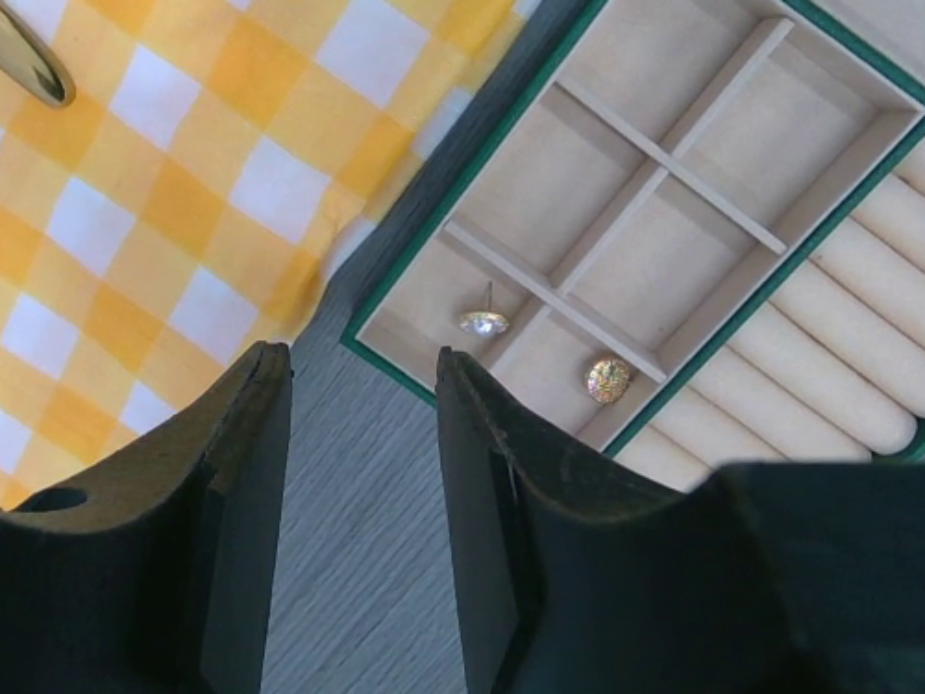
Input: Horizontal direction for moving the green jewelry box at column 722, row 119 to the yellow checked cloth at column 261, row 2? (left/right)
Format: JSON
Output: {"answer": "left"}
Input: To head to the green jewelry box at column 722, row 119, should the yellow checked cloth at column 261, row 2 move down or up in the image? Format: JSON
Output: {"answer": "down"}
